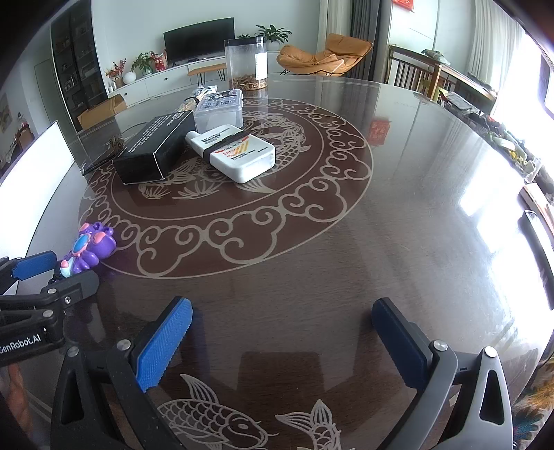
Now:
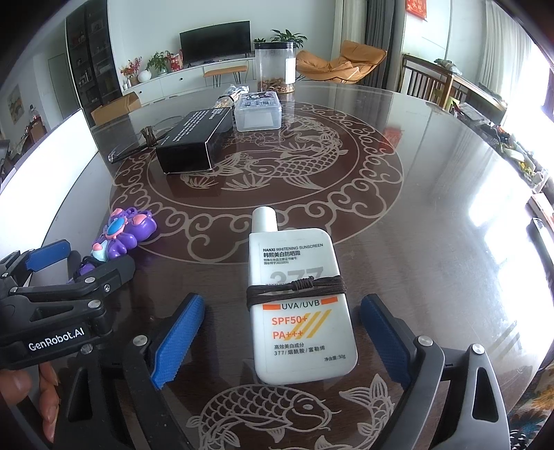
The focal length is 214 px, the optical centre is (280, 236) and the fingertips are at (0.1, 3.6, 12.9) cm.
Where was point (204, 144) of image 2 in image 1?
[153, 155]
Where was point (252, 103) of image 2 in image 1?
[213, 103]
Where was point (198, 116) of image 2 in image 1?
[159, 123]
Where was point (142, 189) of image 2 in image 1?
[106, 202]
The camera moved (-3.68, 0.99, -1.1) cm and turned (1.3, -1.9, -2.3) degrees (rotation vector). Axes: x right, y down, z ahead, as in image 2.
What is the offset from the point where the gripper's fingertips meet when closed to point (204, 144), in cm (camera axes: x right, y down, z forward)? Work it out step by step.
In image 1: (153, 155)
Lens distortion: too large to triangulate
Estimated depth ~ 18.3 cm
Right of the camera ~ -7.2 cm
Down from the camera ~ -8.9 cm
Offset = (right, down, depth) - fingertips = (-7.2, -8.9, 18.3) - (0.1, 3.6, 12.9) = (-7.3, -12.5, 5.4) cm
If I closed now, would that point be between the fingertips? no
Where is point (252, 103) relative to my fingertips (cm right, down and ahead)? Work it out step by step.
In image 1: (213, 103)
Lens distortion: too large to triangulate
Estimated depth ~ 25.4 cm
Right of the camera ~ -3.8 cm
Down from the camera ~ -18.6 cm
Offset = (right, down, depth) - fingertips = (-3.8, -18.6, 25.4) - (0.1, 3.6, 12.9) = (-3.9, -22.2, 12.5) cm
If I closed now, would that point be between the fingertips? no
